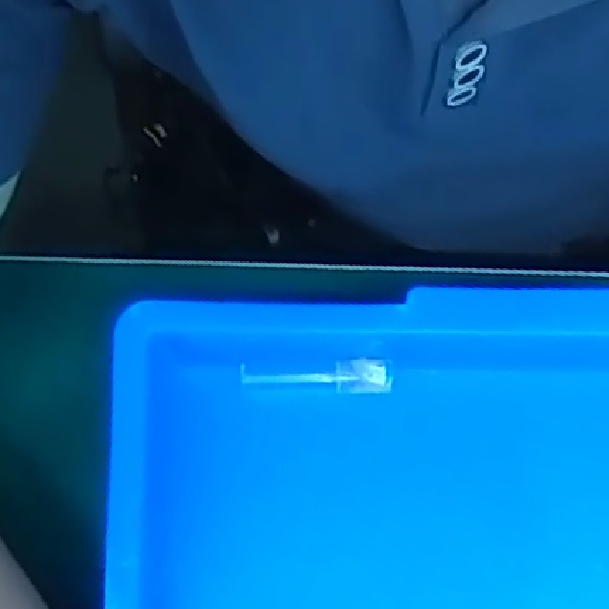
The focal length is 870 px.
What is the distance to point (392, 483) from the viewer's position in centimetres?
33.1

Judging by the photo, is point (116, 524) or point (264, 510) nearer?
point (116, 524)

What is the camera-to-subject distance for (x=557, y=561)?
323 mm

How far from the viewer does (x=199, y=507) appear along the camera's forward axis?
11.92 inches

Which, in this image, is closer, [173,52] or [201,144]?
[173,52]

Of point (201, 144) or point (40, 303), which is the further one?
point (201, 144)

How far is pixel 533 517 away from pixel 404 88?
167 mm

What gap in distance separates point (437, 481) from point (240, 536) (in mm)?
80

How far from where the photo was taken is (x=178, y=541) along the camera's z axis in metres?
0.296

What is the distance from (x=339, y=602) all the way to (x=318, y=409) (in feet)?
0.237

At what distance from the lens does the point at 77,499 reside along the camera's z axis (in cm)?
35.1

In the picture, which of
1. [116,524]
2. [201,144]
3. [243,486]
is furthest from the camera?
[201,144]

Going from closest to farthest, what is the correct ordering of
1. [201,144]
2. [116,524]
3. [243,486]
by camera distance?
[116,524] < [243,486] < [201,144]

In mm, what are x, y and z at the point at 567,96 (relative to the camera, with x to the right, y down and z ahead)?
(100, -78, 336)

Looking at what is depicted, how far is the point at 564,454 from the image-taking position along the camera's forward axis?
1.091ft

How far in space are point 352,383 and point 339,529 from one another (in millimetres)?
55

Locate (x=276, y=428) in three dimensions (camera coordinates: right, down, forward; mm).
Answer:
(-11, 47, 324)

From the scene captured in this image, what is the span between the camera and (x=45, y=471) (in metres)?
0.346

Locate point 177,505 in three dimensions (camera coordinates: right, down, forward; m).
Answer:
(-0.044, 0.070, 0.298)

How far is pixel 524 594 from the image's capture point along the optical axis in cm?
32.0

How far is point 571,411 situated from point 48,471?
0.682ft

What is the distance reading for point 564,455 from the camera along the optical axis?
1.091 feet

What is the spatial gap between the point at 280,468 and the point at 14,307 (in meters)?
0.115
